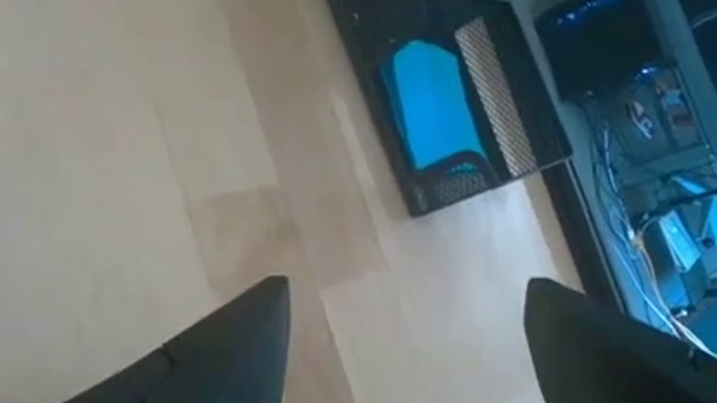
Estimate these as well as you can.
> Please give distance of point (425,83) from point (9,63). Report lengths in mm. No need to be exact. Number only.
203
> Between point (583,92) and point (299,386), which is nearer the lens?
point (299,386)
> Okay, point (607,125) versus point (541,319): which one's closer to the camera?
point (541,319)
> In the actual world, point (583,92) is how far from point (299,386)? Report lengths in mm. No need to be exact. Number only.
3087
> Tell me which of point (425,83) and point (9,63) sits nearer to the lens.
point (9,63)
> Compute the depth of point (640,165) in camera coordinates. Report lengths in mm. No need to be exact. Number only.
2873
> For the log: distance between point (640,165) and point (607,125)? Report lengths in mm. No need to be exact. Number only.
272
